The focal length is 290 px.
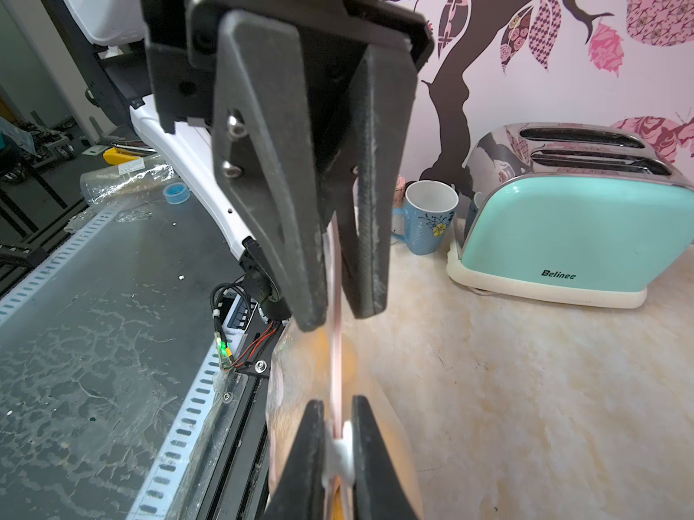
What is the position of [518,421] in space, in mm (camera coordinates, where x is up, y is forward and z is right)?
(-177, 357, 203)

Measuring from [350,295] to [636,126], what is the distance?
64.1 cm

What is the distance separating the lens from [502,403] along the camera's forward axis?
1.210 ft

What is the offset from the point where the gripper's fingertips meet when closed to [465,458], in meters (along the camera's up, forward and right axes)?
(-0.156, 0.235, 0.132)

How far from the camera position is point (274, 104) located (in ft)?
0.254

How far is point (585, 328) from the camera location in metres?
0.436

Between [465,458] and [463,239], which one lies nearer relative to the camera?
[465,458]

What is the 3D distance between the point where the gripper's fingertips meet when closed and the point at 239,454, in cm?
30.7

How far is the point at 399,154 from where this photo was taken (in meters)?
0.097

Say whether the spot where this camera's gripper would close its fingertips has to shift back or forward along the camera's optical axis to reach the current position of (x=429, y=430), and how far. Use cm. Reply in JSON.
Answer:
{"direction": "forward", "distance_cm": 25.2}

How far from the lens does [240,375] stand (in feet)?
1.262

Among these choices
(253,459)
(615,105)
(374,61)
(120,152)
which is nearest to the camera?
(374,61)

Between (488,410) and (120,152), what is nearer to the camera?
(488,410)

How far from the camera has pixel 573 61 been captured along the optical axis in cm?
44.0

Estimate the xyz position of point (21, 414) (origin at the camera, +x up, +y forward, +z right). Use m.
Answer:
(-0.177, 0.350, -0.398)

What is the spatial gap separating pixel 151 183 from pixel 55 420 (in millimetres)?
439

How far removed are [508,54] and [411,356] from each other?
449mm

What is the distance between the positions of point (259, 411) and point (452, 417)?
0.234 m

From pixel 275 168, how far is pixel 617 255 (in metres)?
0.485

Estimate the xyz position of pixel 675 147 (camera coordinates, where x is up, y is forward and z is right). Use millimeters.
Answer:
(174, 494, 544)

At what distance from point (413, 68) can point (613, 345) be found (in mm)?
502

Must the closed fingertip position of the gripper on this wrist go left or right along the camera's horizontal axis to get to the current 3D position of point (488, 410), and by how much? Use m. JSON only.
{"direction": "right", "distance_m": 0.173}

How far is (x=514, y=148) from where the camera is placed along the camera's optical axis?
40.0cm

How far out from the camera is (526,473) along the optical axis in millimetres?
324

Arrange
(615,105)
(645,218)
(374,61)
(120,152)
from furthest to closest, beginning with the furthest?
(120,152) > (615,105) > (645,218) > (374,61)

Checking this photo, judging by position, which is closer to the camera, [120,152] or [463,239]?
[463,239]

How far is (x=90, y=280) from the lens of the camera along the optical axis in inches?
19.02
